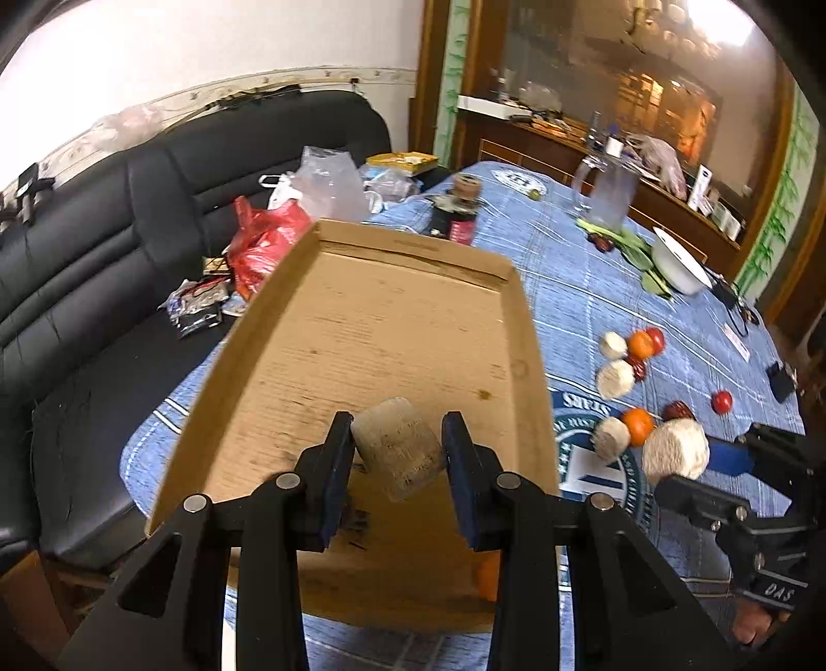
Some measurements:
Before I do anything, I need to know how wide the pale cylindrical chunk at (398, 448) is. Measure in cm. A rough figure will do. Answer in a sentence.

The true width of the pale cylindrical chunk at (398, 448) is 3 cm.

